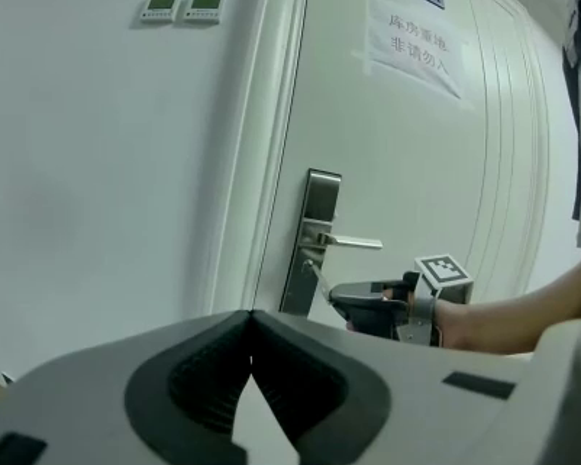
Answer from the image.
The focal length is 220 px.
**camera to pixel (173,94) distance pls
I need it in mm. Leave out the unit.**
350

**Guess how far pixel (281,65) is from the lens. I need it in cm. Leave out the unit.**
37.6

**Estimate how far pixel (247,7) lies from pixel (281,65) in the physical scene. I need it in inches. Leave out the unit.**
6.9

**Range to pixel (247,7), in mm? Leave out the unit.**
334

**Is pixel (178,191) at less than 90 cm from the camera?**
yes

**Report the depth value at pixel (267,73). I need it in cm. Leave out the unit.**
36.7

